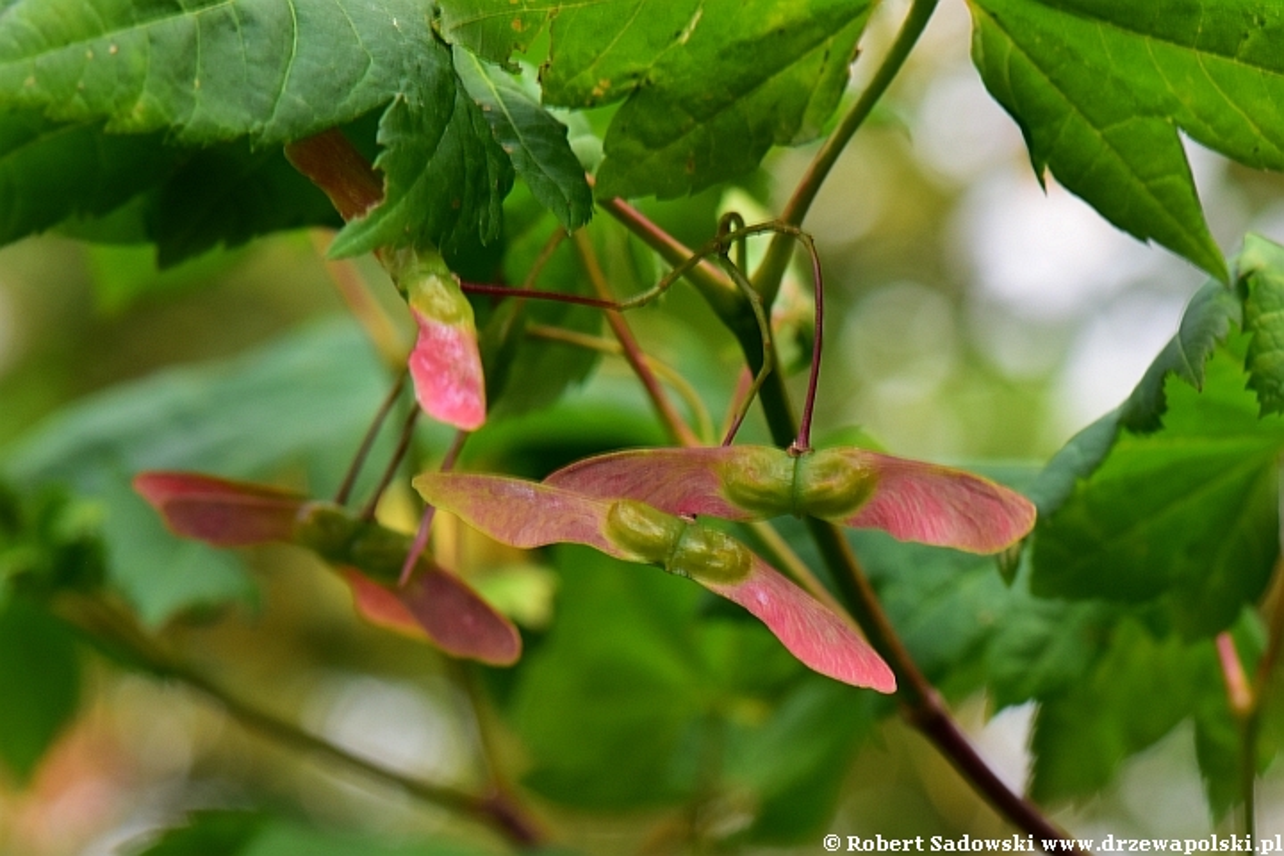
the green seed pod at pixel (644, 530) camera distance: 15.6 cm
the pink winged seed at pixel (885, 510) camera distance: 15.8 cm
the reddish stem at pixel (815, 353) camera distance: 16.6 cm
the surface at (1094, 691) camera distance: 24.0 cm
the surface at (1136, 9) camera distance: 17.0 cm
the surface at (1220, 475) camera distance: 21.8 cm
